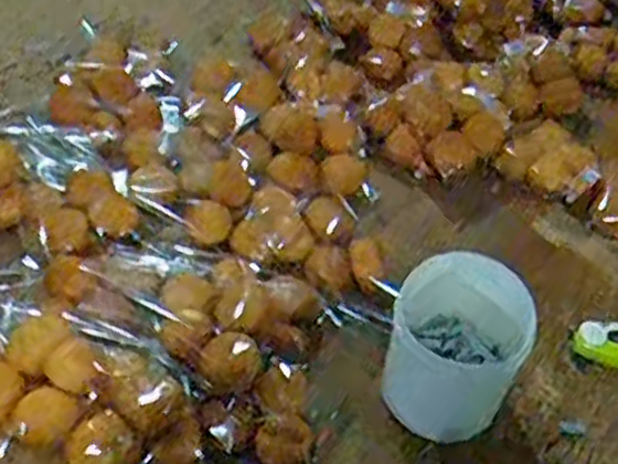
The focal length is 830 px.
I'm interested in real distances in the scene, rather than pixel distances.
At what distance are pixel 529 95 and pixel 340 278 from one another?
424 millimetres

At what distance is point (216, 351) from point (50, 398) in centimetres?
13.5

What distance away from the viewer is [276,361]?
70.1 centimetres

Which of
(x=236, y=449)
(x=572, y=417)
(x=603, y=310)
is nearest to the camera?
(x=236, y=449)

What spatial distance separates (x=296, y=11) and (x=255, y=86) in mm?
151

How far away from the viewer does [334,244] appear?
782 millimetres

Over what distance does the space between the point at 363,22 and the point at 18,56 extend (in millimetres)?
410

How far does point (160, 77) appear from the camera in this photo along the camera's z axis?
0.963m

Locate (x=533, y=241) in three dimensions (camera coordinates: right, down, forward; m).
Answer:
(0.238, 0.010, 0.868)

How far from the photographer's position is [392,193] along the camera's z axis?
883 mm

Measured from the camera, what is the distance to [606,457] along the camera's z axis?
2.345 ft

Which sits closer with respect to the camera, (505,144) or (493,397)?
(493,397)

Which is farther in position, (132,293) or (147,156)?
(147,156)

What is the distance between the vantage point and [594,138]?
1.065 meters

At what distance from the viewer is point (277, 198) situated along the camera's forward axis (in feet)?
2.727

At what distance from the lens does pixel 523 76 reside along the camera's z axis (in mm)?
1031

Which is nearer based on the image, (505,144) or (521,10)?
(505,144)

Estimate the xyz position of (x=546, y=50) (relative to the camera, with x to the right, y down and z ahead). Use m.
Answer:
(0.294, -0.225, 1.014)

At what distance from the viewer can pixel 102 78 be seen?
92.3 centimetres

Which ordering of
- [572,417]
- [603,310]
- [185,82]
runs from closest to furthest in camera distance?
[572,417] → [603,310] → [185,82]

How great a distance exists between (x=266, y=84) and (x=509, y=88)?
1.061ft

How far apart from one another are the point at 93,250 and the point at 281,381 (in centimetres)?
22.7

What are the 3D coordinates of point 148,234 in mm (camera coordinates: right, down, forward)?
(-155, 3, 808)
